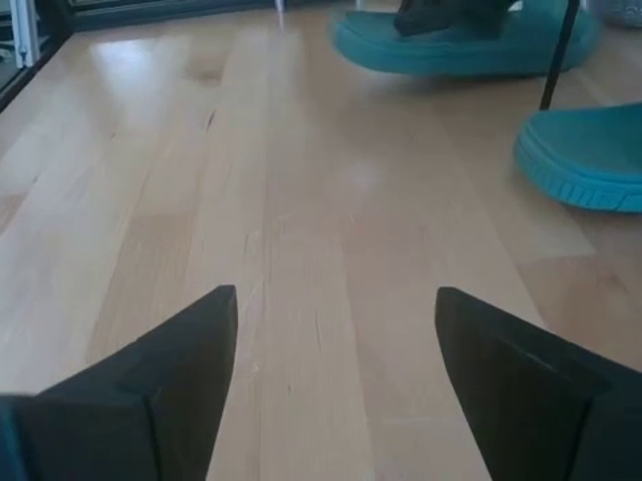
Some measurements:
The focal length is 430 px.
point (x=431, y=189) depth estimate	11.8 inches
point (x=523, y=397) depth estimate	2.9 inches
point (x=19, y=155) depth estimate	15.1 inches
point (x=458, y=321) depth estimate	3.8 inches
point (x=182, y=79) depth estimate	18.4 inches
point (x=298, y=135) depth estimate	14.3 inches
